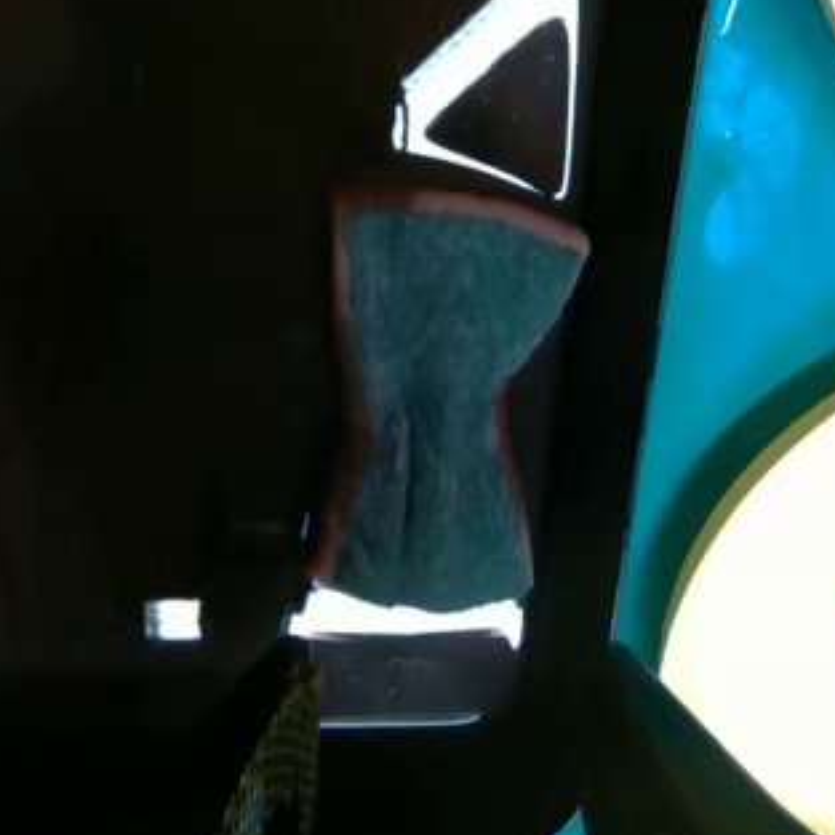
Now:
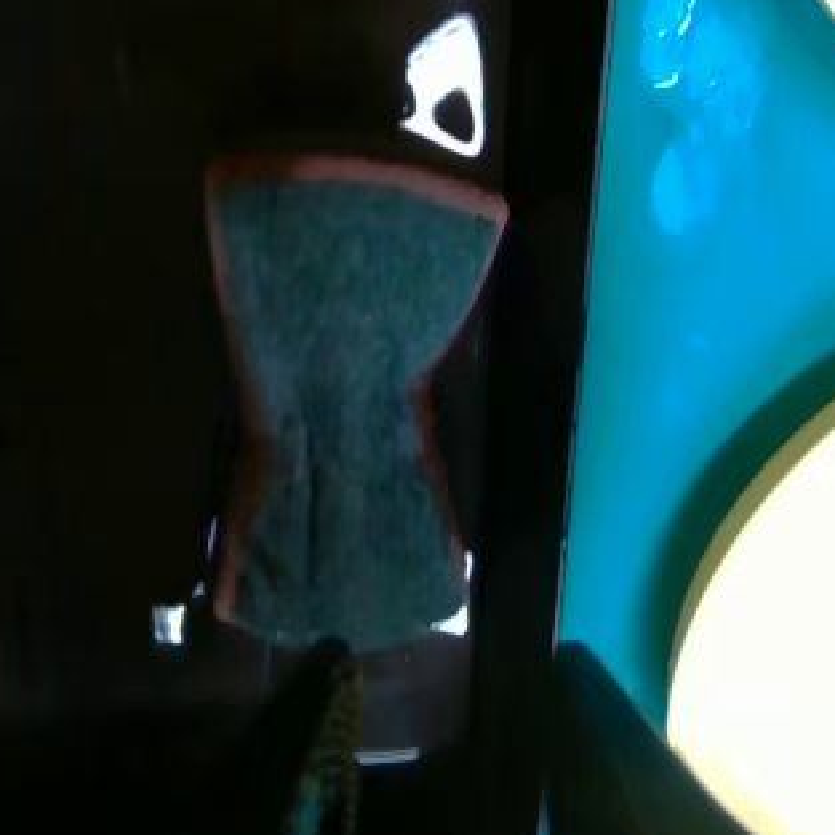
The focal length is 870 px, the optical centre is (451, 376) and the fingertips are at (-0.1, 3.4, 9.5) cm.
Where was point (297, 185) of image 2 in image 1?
[417, 215]
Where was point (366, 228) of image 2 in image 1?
[476, 254]
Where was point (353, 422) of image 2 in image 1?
[454, 419]
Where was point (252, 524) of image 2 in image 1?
[353, 503]
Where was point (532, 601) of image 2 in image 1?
[589, 580]
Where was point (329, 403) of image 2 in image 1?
[434, 402]
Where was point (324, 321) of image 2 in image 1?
[433, 331]
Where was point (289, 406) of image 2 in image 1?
[394, 403]
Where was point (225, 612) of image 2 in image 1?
[326, 579]
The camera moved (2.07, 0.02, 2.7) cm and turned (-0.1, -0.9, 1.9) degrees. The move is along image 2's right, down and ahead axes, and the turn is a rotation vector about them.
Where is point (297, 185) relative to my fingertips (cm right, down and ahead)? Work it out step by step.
Match in image 1: (417, 215)
Lens distortion: small
With the camera's turn undone = (417, 215) rotated by (0.1, 0.9, -1.9) degrees = (425, 215)
Parallax in x = 425 - 297 = 128 px
Pixels from centre = 425 - 451 = -26 px
Depth = (focal length * move right - pixels from centre * move ahead) / parallax = (870 * 2.07 - (-26) * 2.7) / 128 = (1800.9 - (-70.2)) / 128 = 1871.1 / 128 = 14.6 cm
Right of the camera = (x - centre x) * depth / focal length = (297 - 451) * 14.6 / 870 = -2.6 cm
Down from the camera = (y - centre y) * depth / focal length = (185 - 376) * 14.6 / 870 = -3.2 cm
Offset = (right, down, depth) - fingertips = (-2.6, -3.2, 14.6) - (-0.1, 3.4, 9.5) = (-2.5, -6.6, 5.1) cm
Between the fingers? no
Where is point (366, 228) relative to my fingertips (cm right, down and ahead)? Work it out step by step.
Match in image 1: (476, 254)
Lens distortion: small
With the camera's turn undone = (476, 254) rotated by (0.1, 0.9, -1.9) degrees = (486, 251)
Parallax in x = 486 - 366 = 120 px
Pixels from centre = 486 - 451 = 35 px
Depth = (focal length * move right - pixels from centre * move ahead) / parallax = (870 * 2.07 - 35 * 2.7) / 120 = (1800.9 - 94.5) / 120 = 1706.4 / 120 = 14.2 cm
Right of the camera = (x - centre x) * depth / focal length = (366 - 451) * 14.2 / 870 = -1.4 cm
Down from the camera = (y - centre y) * depth / focal length = (228 - 376) * 14.2 / 870 = -2.4 cm
Offset = (right, down, depth) - fingertips = (-1.4, -2.4, 14.2) - (-0.1, 3.4, 9.5) = (-1.3, -5.8, 4.7) cm
Between the fingers? no
